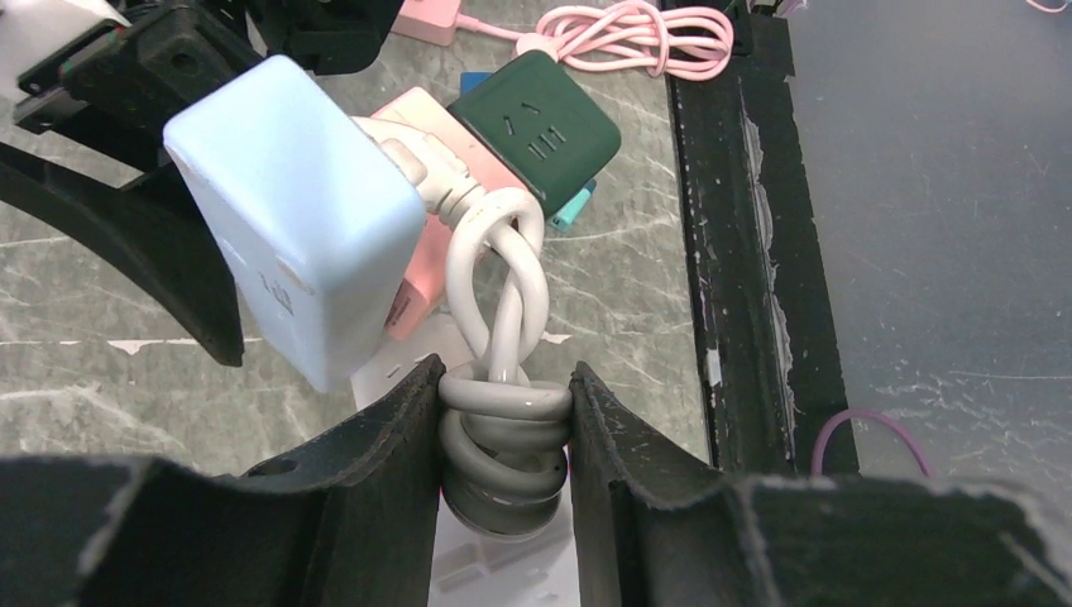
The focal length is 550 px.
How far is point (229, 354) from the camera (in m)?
0.257
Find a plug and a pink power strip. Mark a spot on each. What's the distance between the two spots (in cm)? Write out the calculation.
Plug: at (530, 114), depth ≈ 21.0 cm
Pink power strip: at (415, 110), depth ≈ 18.7 cm
Difference across the image ≈ 4.0 cm
Depth difference = 21.0 − 18.7 = 2.3 cm
Distance = √(difference across the image² + depth difference²) = √(4.0² + 2.3²) = 4.6 cm
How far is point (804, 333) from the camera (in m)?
0.456
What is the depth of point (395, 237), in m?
0.110
